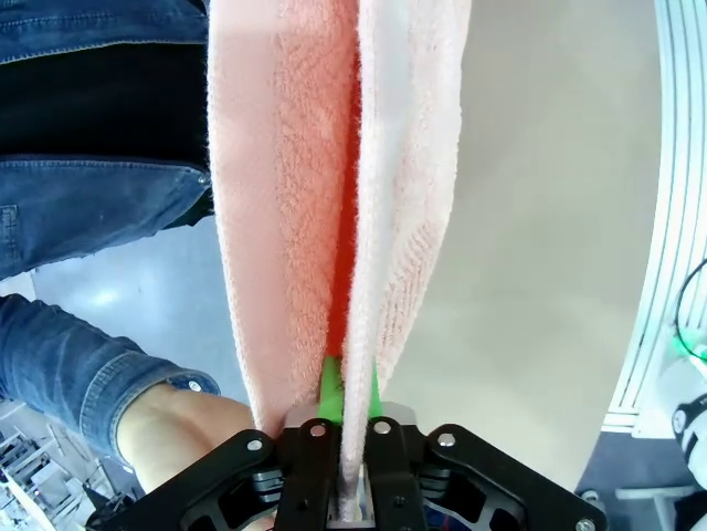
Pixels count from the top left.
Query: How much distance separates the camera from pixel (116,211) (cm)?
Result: Looks like 40 cm.
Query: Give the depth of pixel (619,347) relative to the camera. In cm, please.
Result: Around 46 cm.
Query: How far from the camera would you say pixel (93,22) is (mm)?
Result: The camera is 291 mm from pixel (93,22).
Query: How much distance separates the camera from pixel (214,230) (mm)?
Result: It's 1689 mm away.
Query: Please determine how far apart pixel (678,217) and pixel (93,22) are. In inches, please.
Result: Around 33 in, point to point.
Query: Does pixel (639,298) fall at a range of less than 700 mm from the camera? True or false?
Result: True
